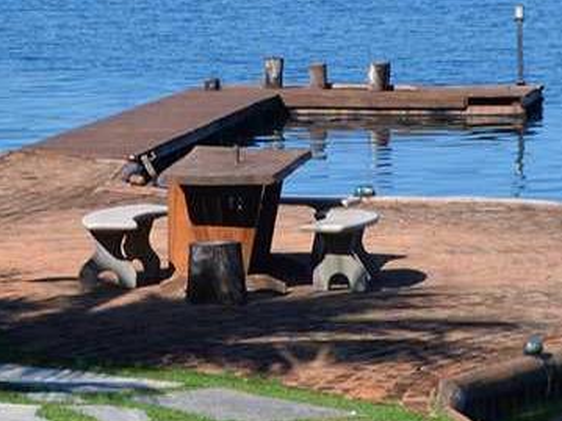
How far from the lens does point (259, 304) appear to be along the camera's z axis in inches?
593

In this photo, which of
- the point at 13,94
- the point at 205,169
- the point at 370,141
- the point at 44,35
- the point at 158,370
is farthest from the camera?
the point at 44,35

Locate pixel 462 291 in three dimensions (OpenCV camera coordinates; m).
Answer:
(0.98, 0.44, 15.35)

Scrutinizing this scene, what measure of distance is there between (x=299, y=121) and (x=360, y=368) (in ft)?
67.6

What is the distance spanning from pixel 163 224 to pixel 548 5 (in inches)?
1554

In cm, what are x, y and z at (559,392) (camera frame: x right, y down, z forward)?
(128, 83, 1299)

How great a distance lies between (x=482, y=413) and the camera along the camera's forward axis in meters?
12.4

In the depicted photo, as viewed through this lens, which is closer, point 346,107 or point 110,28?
point 346,107

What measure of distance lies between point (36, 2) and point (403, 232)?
40.9 metres

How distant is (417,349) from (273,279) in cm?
250

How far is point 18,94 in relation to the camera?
39.5m

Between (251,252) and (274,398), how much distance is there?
3.63m

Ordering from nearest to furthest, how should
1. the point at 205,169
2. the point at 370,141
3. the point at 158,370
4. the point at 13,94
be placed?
1. the point at 158,370
2. the point at 205,169
3. the point at 370,141
4. the point at 13,94

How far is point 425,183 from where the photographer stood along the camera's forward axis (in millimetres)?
27694

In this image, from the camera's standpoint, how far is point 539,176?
28968mm

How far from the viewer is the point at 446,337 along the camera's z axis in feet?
44.9

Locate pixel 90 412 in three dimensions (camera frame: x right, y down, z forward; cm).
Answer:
(-80, 85, 1188)

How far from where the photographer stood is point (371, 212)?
17357mm

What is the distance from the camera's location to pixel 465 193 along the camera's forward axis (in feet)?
88.5

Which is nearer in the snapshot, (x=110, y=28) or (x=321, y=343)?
(x=321, y=343)

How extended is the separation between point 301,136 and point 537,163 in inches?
130

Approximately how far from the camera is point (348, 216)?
15.8 m
